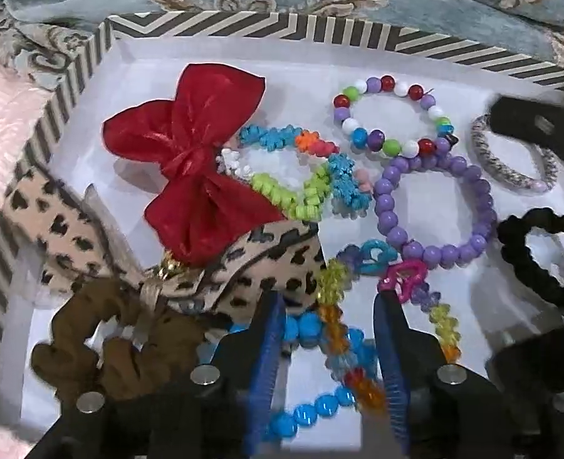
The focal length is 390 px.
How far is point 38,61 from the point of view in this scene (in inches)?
8.67

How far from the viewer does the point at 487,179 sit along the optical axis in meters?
0.190

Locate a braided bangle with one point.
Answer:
(512, 174)

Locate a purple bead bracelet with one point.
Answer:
(431, 209)

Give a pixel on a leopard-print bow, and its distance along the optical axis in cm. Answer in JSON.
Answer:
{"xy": [80, 234], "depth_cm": 13.5}

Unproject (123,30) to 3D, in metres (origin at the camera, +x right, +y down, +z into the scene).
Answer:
(-0.103, -0.120, 0.202)

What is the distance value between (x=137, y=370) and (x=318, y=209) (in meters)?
0.104

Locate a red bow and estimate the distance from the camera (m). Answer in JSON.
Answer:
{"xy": [193, 158], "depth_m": 0.165}

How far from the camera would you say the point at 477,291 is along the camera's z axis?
161mm

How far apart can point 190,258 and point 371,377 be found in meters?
0.083

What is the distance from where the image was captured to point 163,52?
0.701 ft

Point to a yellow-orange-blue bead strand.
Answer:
[337,340]

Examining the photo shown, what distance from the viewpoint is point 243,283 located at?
130 millimetres

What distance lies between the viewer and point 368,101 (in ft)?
0.682

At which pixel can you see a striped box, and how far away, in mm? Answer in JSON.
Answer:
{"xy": [331, 30], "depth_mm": 200}

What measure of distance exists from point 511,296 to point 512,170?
72 millimetres

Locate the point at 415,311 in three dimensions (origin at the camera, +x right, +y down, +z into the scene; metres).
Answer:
(0.057, 0.036, 0.158)

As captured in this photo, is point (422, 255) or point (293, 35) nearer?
point (422, 255)

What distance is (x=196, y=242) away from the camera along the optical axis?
0.150 metres

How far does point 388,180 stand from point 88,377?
15.7 centimetres

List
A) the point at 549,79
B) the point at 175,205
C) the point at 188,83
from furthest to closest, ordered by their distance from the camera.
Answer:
1. the point at 549,79
2. the point at 188,83
3. the point at 175,205

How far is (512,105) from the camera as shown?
0.403 feet

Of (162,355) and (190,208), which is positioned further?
(190,208)
